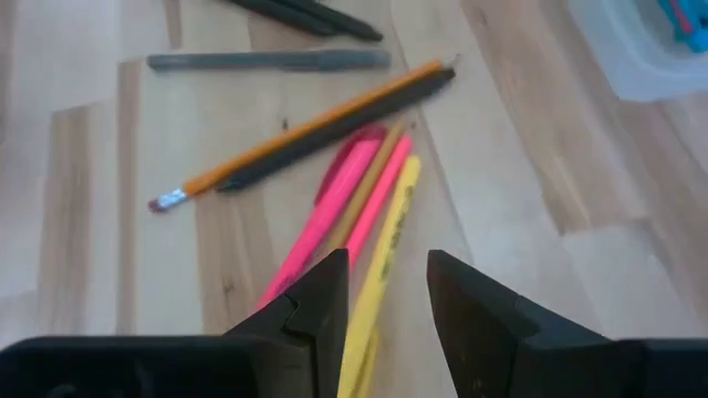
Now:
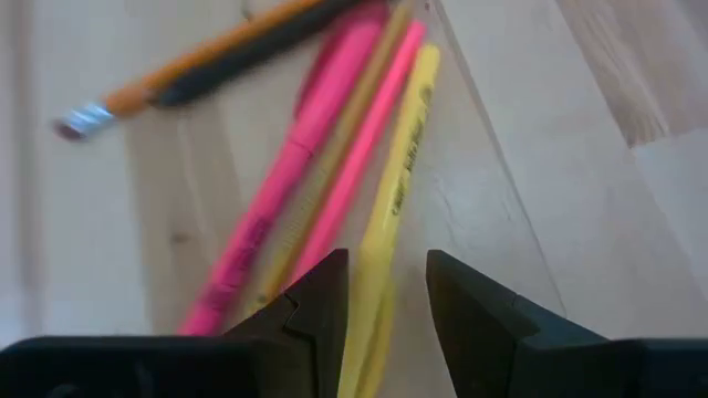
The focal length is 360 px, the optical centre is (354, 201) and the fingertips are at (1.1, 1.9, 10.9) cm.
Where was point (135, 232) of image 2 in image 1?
[198, 282]
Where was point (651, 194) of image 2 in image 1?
[575, 273]
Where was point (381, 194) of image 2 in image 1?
[373, 264]
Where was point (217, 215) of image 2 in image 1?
[256, 273]
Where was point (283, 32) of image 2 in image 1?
[310, 143]
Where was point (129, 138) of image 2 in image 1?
[198, 213]
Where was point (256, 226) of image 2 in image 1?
[284, 282]
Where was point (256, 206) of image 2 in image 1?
[284, 268]
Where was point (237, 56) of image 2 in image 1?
[277, 159]
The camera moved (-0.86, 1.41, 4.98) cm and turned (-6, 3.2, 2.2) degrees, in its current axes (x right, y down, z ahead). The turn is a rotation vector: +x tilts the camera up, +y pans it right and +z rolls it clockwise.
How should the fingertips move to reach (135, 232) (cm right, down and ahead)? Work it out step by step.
Same point in image 1: (198, 282)
Lens distortion: small
Without the rotation = (198, 282) rotated by (6, -3.2, -2.2) degrees = (179, 251)
Parallax in x = 179 − 135 = 44 px
Pixels from centre = 179 − 354 = -175 px
Depth = (focal length × move right − pixels from centre × move ahead) ÷ parallax = (360 × (-0.86) − (-175) × 4.98) ÷ 44 = (-309.6 − (-871.5)) ÷ 44 = 561.9 ÷ 44 = 12.8 cm
Right of the camera = (x − centre x) × depth ÷ focal length = (135 − 354) × 12.8 ÷ 360 = -7.8 cm
Down from the camera = (y − centre y) × depth ÷ focal length = (232 − 201) × 12.8 ÷ 360 = 1.1 cm
From the fingertips = (right, down, depth) − fingertips = (-7.8, 1.1, 12.8) − (1.1, 1.9, 10.9) = (-8.9, -0.8, 1.9) cm
Between the fingers? no
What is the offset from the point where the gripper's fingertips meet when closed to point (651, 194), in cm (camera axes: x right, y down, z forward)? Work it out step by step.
Same point in image 1: (575, 273)
Lens distortion: small
Without the rotation = (575, 273) rotated by (6, -3.2, -2.2) degrees = (547, 225)
Parallax in x = 547 − 651 = -104 px
Pixels from centre = 547 − 354 = 193 px
Depth = (focal length × move right − pixels from centre × move ahead) ÷ parallax = (360 × (-0.86) − 193 × 4.98) ÷ (-104) = (-309.6 − 961.14) ÷ (-104) = -1270.74 ÷ (-104) = 12.2 cm
Right of the camera = (x − centre x) × depth ÷ focal length = (651 − 354) × 12.2 ÷ 360 = 10.1 cm
Down from the camera = (y − centre y) × depth ÷ focal length = (194 − 201) × 12.2 ÷ 360 = -0.2 cm
From the fingertips = (right, down, depth) − fingertips = (10.1, -0.2, 12.2) − (1.1, 1.9, 10.9) = (9.0, -2.1, 1.3) cm
Between the fingers? no
